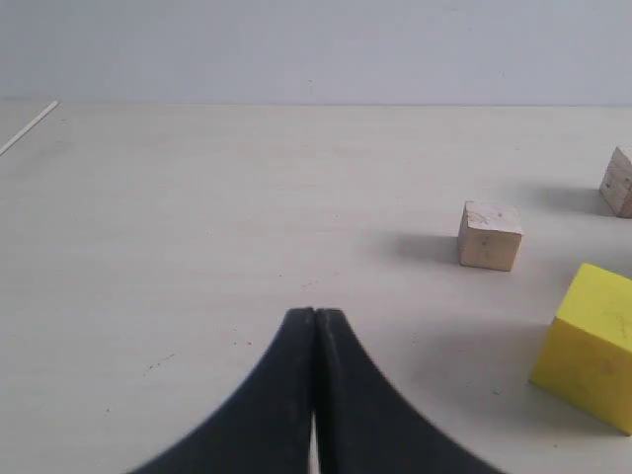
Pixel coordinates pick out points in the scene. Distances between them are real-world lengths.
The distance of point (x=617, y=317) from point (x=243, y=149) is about 405 mm.
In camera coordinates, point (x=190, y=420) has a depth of 289 mm.
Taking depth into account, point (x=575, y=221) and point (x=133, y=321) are 383 mm apart.
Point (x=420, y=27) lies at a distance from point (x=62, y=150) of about 449 mm.
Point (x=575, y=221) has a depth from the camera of 442 mm.
